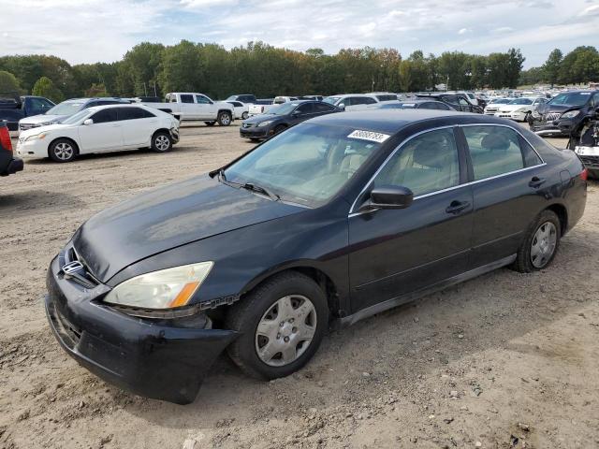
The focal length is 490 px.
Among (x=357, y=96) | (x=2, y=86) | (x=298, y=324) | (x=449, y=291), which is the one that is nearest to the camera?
(x=298, y=324)

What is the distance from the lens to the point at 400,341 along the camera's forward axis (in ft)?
11.7

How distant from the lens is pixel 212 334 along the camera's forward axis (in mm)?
2660

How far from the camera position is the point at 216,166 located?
37.9 feet

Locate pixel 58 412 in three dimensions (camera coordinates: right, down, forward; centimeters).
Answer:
(-139, 109, 280)

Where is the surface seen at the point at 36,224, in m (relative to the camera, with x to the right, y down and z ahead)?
(-3.57, 0.01, 6.61)

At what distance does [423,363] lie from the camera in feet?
10.8

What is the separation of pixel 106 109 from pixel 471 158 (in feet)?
38.7

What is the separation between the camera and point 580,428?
8.77 ft

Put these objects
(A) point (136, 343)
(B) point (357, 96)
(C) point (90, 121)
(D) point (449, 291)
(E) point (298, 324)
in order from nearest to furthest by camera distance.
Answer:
(A) point (136, 343) → (E) point (298, 324) → (D) point (449, 291) → (C) point (90, 121) → (B) point (357, 96)

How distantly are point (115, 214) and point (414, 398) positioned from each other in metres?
2.41

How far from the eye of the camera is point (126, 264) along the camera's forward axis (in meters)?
2.77

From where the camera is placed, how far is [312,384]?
3049 millimetres

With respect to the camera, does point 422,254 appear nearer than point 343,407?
No

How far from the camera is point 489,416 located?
2773 mm

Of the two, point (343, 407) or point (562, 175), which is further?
point (562, 175)

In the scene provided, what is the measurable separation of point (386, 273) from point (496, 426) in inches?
46.2

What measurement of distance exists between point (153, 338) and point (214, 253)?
565mm

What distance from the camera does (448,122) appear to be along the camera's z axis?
13.1ft

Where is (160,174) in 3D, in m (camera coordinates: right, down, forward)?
(-3.04, -1.09, 10.62)

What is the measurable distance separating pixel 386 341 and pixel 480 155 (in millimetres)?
1796

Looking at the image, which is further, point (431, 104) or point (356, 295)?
point (431, 104)

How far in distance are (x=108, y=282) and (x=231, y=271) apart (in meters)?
0.70
